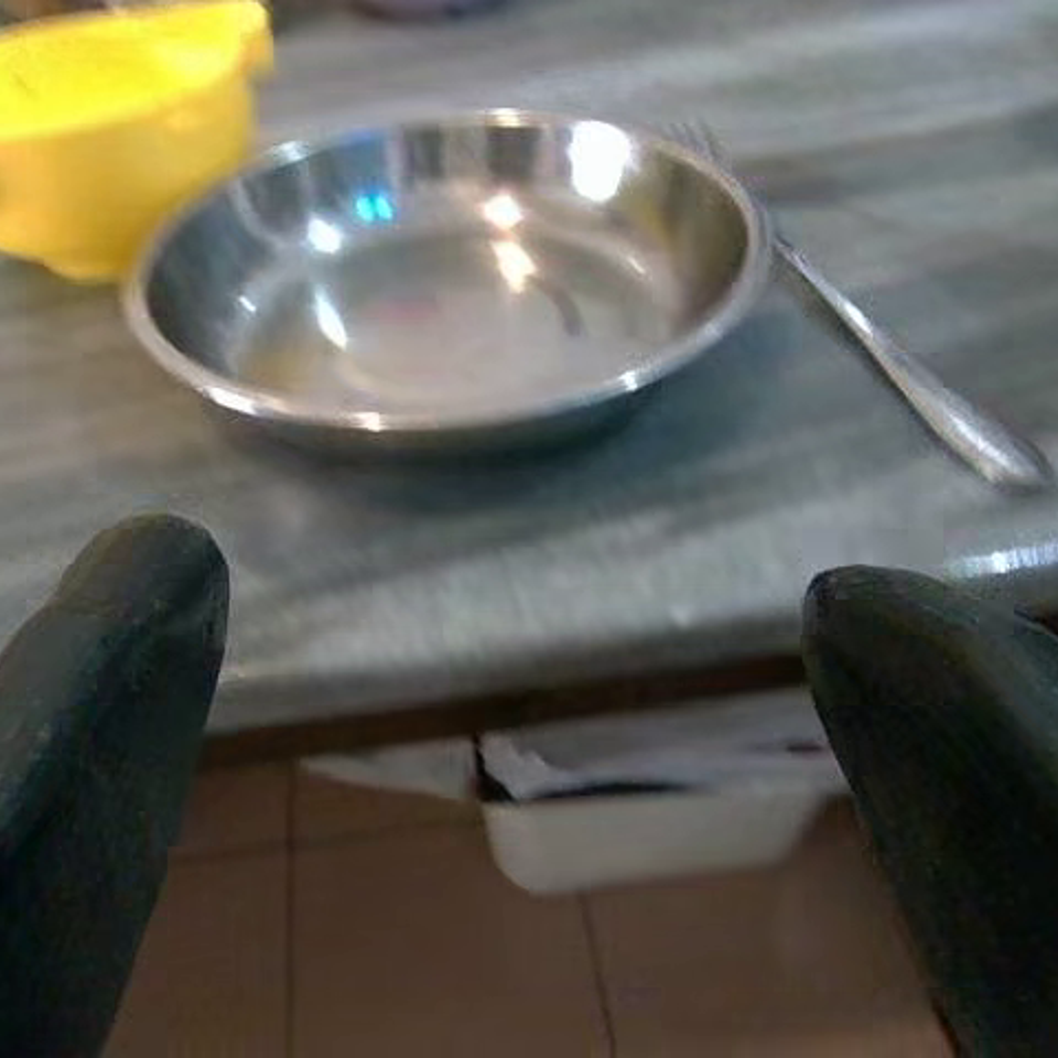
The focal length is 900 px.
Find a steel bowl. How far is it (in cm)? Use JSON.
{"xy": [477, 281], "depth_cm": 25.8}
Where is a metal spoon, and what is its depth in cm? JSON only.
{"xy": [990, 450], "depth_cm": 19.5}
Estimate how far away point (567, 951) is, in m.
0.827
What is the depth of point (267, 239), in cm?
25.1
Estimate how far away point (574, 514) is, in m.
0.194
